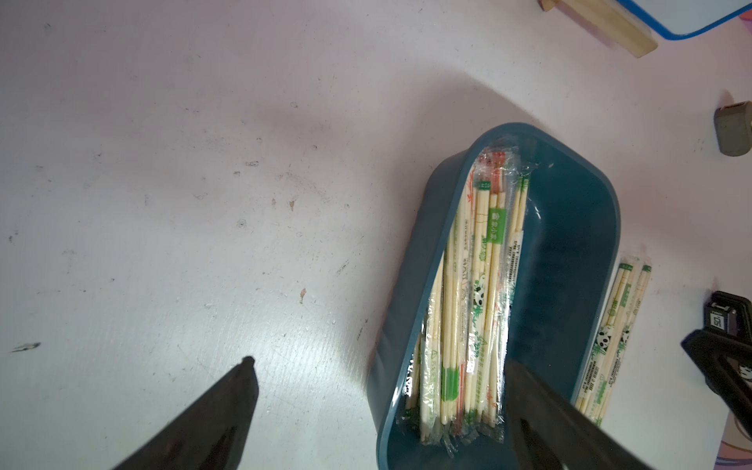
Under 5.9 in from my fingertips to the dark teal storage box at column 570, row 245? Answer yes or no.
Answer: No
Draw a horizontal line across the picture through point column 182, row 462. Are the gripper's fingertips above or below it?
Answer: Above
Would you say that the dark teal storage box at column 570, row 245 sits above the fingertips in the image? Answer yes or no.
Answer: Yes
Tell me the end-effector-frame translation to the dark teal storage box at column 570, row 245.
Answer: Right 7.1 in / down 1.3 in / forward 5.9 in
